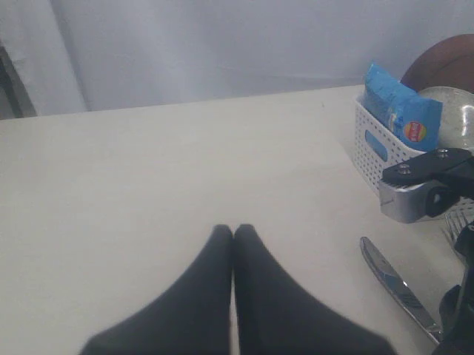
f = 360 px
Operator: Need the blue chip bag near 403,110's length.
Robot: About 87 mm, I think.
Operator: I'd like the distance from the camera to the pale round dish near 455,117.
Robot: About 339 mm.
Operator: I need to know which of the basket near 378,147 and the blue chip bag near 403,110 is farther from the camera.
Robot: My answer is the basket.
